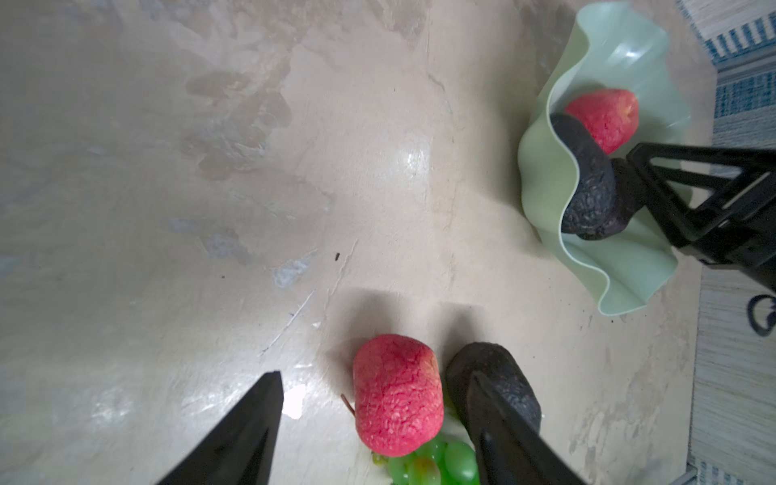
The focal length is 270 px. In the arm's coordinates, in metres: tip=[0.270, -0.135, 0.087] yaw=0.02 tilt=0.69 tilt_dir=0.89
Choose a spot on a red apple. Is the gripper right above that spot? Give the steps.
Red apple: at (604, 110)
Going straight down, the gripper lands at: (312, 332)
Gap right in the picture ≈ 0.230 m
Gap up in the picture ≈ 0.153 m
Picture right, in the arm's axes = (cos(yaw), sin(yaw)) = (cos(0.02), sin(0.02)) = (1.000, 0.020)
Picture up, in the arm's axes = (-sin(yaw), cos(yaw)) = (-0.020, 1.000)
Move = gap right · picture right + gap up · picture up = 0.230 · (1.000, 0.020) + 0.153 · (-0.020, 1.000) = (0.227, 0.158) m
Goal = tip + move = (0.270, -0.135) + (0.227, 0.158) = (0.497, 0.023) m
Length of the move = √(0.227² + 0.158²) = 0.277 m
Lined up (within 0.02 m)? 0.277 ≥ 0.02, so no
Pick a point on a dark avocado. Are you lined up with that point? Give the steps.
Dark avocado: at (591, 206)
Going straight down, the gripper lands at: (312, 332)
Gap right in the picture ≈ 0.195 m
Gap up in the picture ≈ 0.075 m
Picture right, in the arm's axes = (cos(yaw), sin(yaw)) = (cos(0.02), sin(0.02)) = (1.000, 0.020)
Picture up, in the arm's axes = (-sin(yaw), cos(yaw)) = (-0.020, 1.000)
Move = gap right · picture right + gap up · picture up = 0.195 · (1.000, 0.020) + 0.075 · (-0.020, 1.000) = (0.194, 0.079) m
Goal = tip + move = (0.270, -0.135) + (0.194, 0.079) = (0.464, -0.056) m
Length of the move = √(0.194² + 0.079²) = 0.209 m
Lined up (within 0.02 m)? 0.209 ≥ 0.02, so no
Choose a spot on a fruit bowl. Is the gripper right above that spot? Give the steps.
Fruit bowl: at (615, 51)
Going straight down, the gripper lands at: (312, 332)
Gap right in the picture ≈ 0.254 m
Gap up in the picture ≈ 0.208 m
Picture right, in the arm's axes = (cos(yaw), sin(yaw)) = (cos(0.02), sin(0.02)) = (1.000, 0.020)
Picture up, in the arm's axes = (-sin(yaw), cos(yaw)) = (-0.020, 1.000)
Move = gap right · picture right + gap up · picture up = 0.254 · (1.000, 0.020) + 0.208 · (-0.020, 1.000) = (0.250, 0.213) m
Goal = tip + move = (0.270, -0.135) + (0.250, 0.213) = (0.520, 0.078) m
Length of the move = √(0.250² + 0.213²) = 0.328 m
Lined up (within 0.02 m)? 0.328 ≥ 0.02, so no
